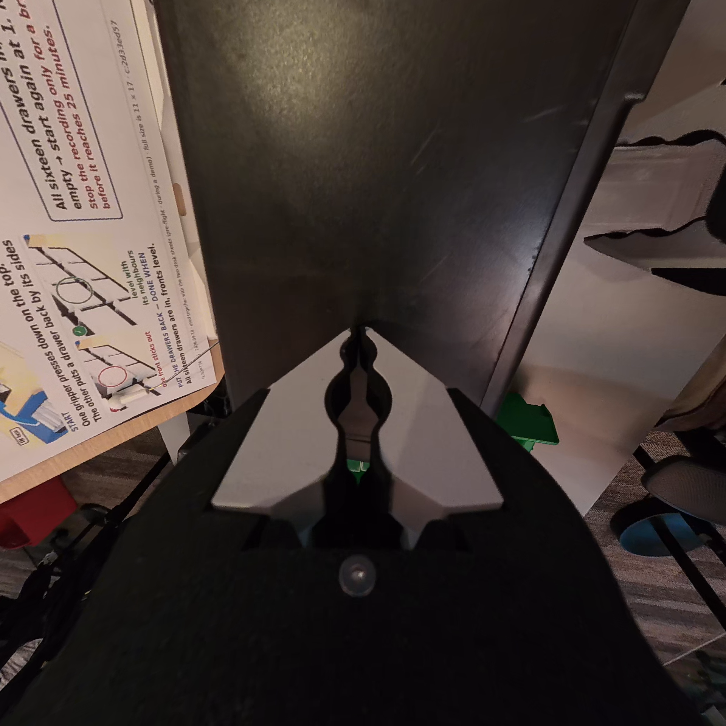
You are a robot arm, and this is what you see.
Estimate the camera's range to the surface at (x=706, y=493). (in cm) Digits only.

39.4

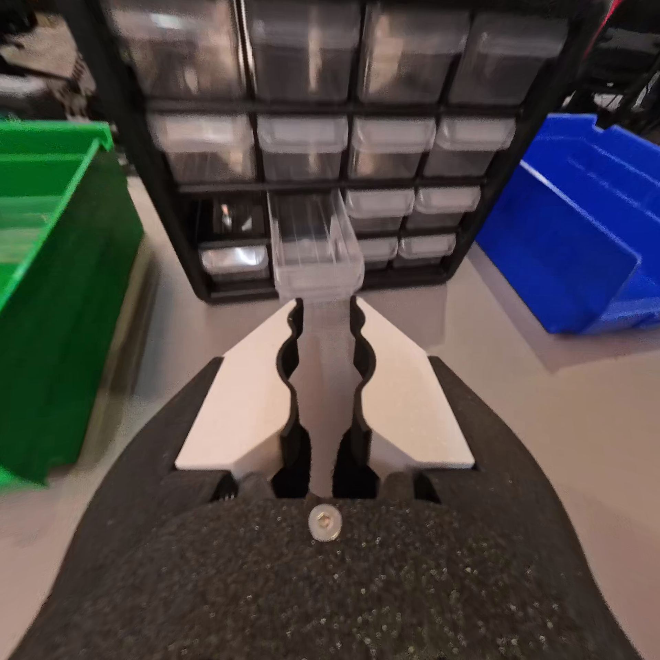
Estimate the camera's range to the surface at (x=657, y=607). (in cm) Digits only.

16.3

